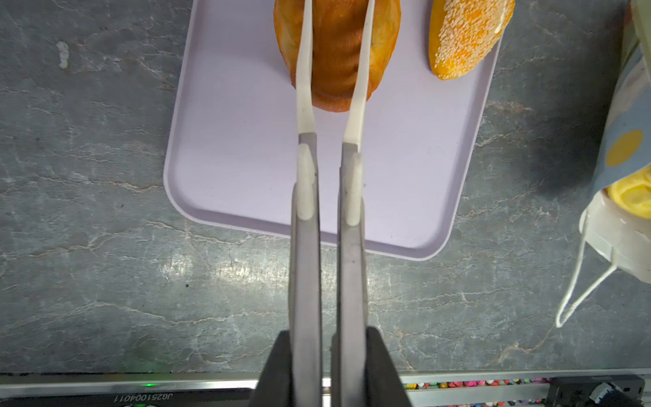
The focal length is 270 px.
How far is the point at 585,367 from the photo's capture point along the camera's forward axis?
410mm

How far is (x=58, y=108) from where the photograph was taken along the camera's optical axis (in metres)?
0.191

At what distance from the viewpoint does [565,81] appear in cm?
31.4

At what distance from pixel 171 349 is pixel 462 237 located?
1.010 feet

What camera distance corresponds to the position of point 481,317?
0.336m

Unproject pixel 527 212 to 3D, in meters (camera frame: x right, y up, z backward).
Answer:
(0.242, -0.010, -0.330)

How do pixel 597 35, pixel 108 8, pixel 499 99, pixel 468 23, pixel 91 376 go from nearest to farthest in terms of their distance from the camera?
pixel 108 8 → pixel 468 23 → pixel 91 376 → pixel 499 99 → pixel 597 35

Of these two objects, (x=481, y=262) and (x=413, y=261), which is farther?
(x=481, y=262)

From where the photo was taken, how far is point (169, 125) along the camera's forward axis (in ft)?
0.693

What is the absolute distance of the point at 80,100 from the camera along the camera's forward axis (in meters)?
0.194

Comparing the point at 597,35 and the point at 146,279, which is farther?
the point at 597,35

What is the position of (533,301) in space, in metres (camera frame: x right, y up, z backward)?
(0.266, -0.117, -0.356)

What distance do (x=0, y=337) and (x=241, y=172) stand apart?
0.212 metres

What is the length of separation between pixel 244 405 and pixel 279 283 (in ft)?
0.414

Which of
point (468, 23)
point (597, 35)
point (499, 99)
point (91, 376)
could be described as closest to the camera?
point (468, 23)

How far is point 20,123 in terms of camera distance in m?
0.187

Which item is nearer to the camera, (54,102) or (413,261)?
(54,102)

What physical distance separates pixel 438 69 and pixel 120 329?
0.345 m

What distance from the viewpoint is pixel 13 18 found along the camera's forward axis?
0.578 feet

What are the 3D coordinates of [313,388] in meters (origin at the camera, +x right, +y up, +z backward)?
(-0.003, -0.043, -0.069)

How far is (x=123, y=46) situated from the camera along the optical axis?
19.5 centimetres

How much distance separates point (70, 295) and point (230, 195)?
141 millimetres

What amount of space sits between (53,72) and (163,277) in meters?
0.161
